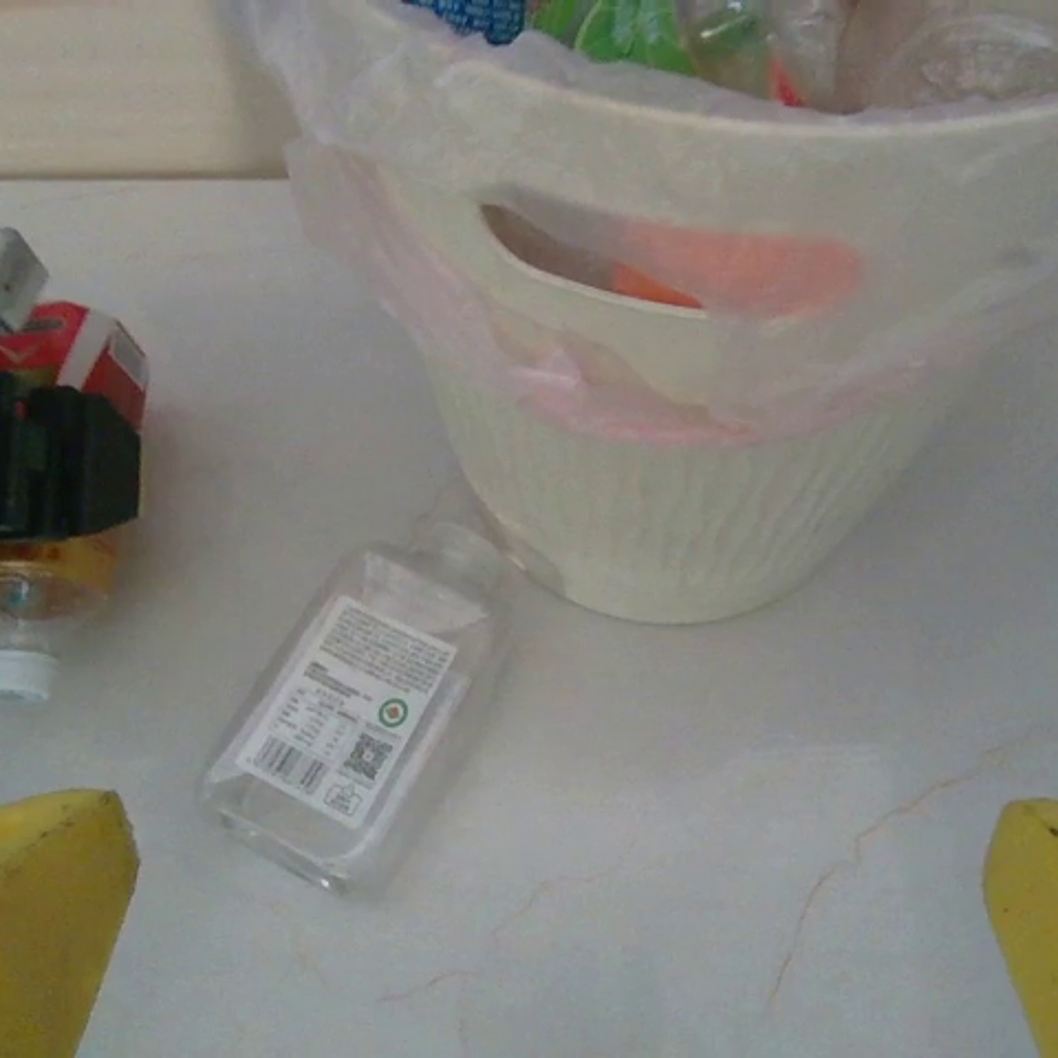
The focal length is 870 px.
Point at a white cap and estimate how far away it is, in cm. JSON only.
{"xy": [5, 673], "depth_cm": 36.3}
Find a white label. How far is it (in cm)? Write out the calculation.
Location: (327, 743)
Edge pixels: (298, 797), (394, 621)
Size in the image = sqrt((394 - 298)**2 + (797 - 621)**2) = 200 px
Physical size ~ 8.2 cm
Distance = focal length * physical size / size in the image = 870 * 8.2 / 200 = 35.7 cm
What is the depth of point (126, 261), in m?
0.548
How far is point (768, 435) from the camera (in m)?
0.240
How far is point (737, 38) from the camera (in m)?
0.236
